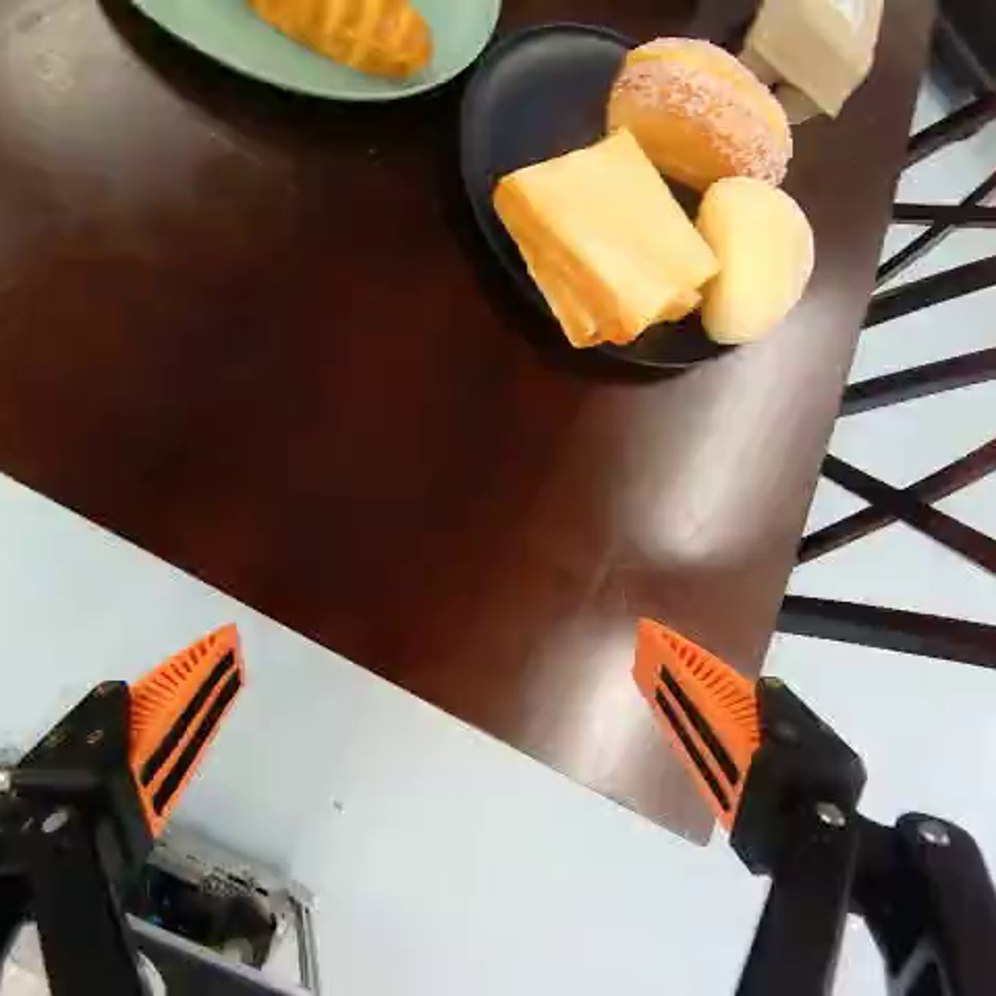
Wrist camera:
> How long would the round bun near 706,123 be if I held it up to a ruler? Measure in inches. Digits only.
5.0
